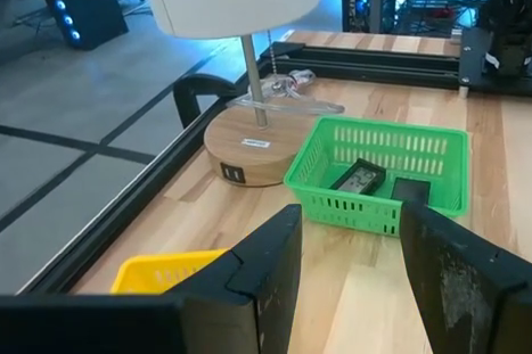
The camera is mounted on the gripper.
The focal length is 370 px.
Question: Would swinging the camera left bring the green bin located at (422, 153) closer to the middle of the image?
Answer: no

Question: Suppose a sheet of paper hides the photo's left half. Would most of the yellow bin located at (150, 273) be hidden?
Answer: yes

Question: Which half of the picture would contain the green bin located at (422, 153), left or right, after a flip that keeps the top and bottom edges where they are?
Answer: left

